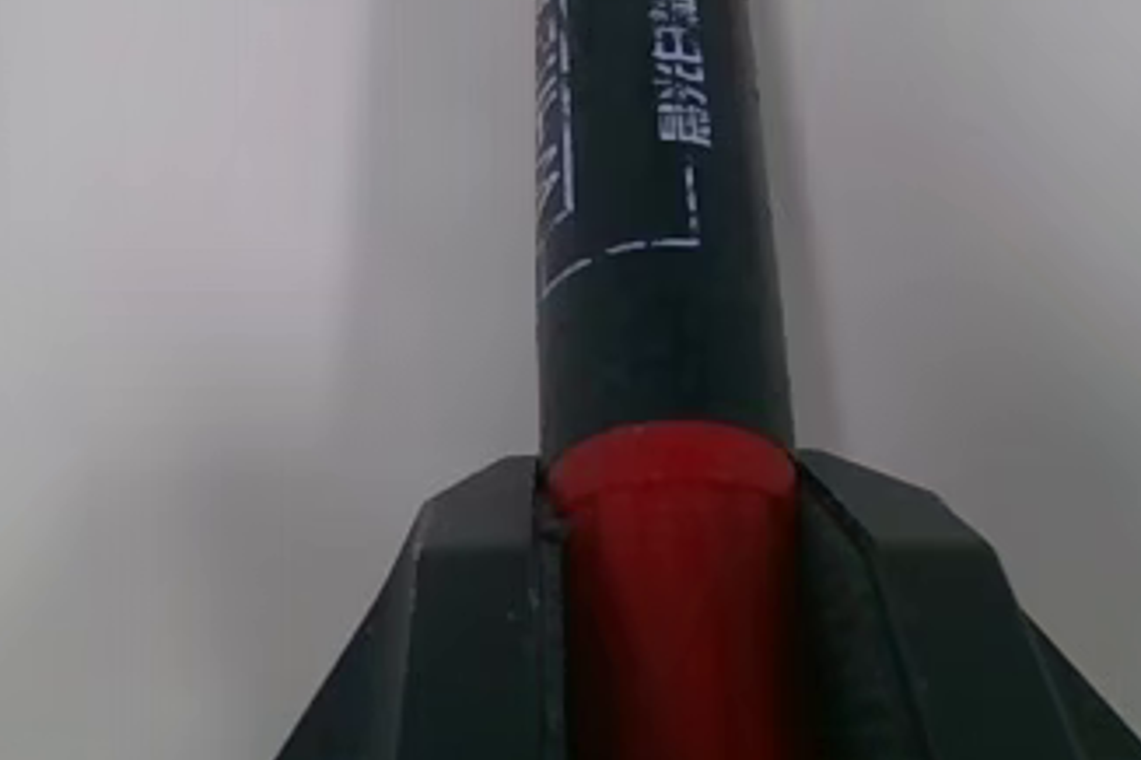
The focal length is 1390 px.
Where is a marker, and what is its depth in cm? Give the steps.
Position in the image: (670, 478)
Edges: (540, 336), (777, 322)
Size in pixels = sqrt((777 - 540)**2 + (336 - 322)**2) = 237 px
True size ~ 1.6 cm
Distance from the camera = focal length * true size / size in pixels = 1390 * 1.6 / 237 = 9.4 cm
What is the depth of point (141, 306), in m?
0.119
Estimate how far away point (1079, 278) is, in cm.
11.9
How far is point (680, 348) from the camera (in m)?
0.092
